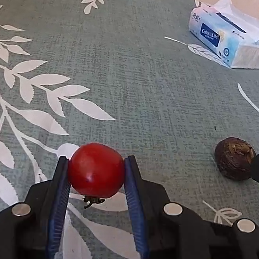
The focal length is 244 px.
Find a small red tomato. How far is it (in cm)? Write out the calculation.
Position in the image: (97, 169)
Endpoints: (95, 198), (97, 142)
Span in pixels = sqrt((97 - 95)^2 + (198 - 142)^2) = 56 px
Real span: about 2.6 cm
Depth = focal length * real span / span in pixels = 244 * 2.6 / 56 = 11.3 cm
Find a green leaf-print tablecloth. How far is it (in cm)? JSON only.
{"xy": [5, 86], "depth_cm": 21.5}
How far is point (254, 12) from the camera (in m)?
1.009
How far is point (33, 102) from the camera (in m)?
0.206
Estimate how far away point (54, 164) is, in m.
0.165
